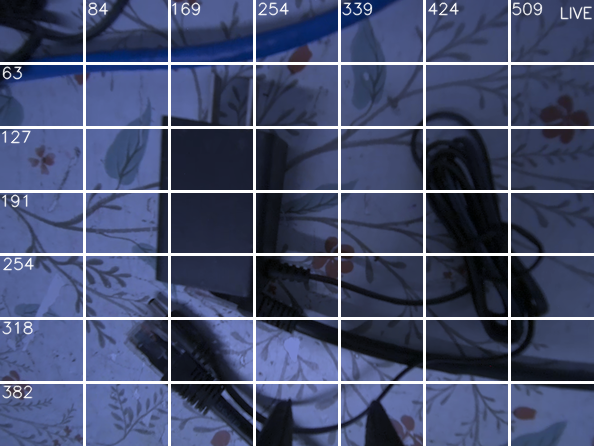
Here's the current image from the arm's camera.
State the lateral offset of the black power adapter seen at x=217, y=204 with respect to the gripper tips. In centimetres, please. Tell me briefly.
Something like 3.3 centimeters left.
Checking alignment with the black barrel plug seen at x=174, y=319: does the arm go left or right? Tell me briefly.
Left, as far as I can tell.
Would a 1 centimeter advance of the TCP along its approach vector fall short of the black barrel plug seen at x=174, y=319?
Yep.
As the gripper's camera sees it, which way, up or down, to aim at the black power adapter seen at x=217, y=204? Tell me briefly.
I'd say up.
